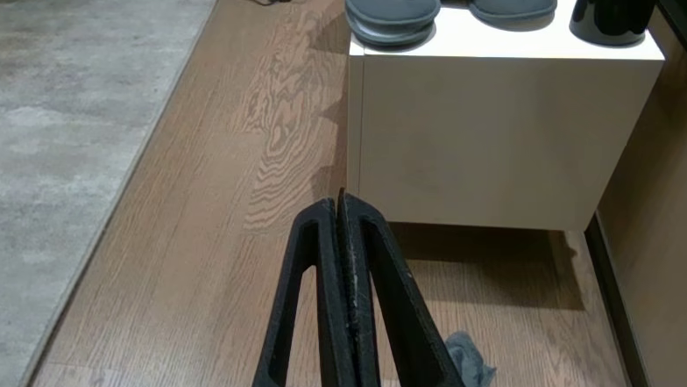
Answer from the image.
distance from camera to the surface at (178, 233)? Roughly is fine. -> Roughly 41 in from the viewpoint.
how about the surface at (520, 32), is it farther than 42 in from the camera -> no
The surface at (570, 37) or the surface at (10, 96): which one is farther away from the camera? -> The surface at (10, 96) is more distant.
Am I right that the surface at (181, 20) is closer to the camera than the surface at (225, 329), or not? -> no
